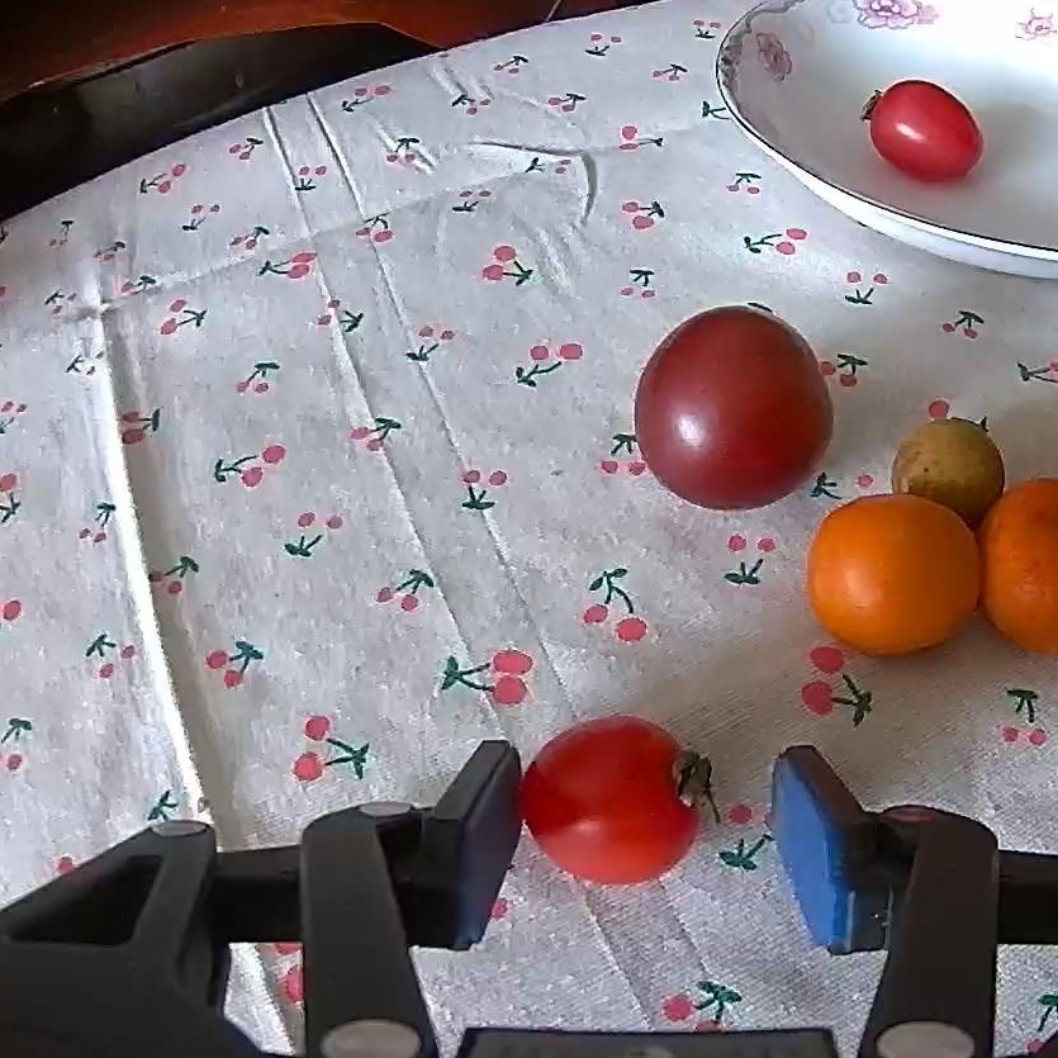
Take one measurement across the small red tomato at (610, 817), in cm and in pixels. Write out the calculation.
Actual span: about 2.7 cm
Edges: (587, 724), (628, 885)
Span in the image = sqrt((628 - 587)^2 + (885 - 724)^2) = 166 px
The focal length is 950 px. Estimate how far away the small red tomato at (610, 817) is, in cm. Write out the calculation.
Depth = focal length * actual span / span in the image = 950 * 2.7 / 166 = 15.5 cm
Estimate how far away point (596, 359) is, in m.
0.235
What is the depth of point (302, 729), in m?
0.176
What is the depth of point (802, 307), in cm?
24.5
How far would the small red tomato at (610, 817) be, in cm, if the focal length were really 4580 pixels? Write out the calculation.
Depth = focal length * actual span / span in the image = 4580 * 2.7 / 166 = 74.5 cm
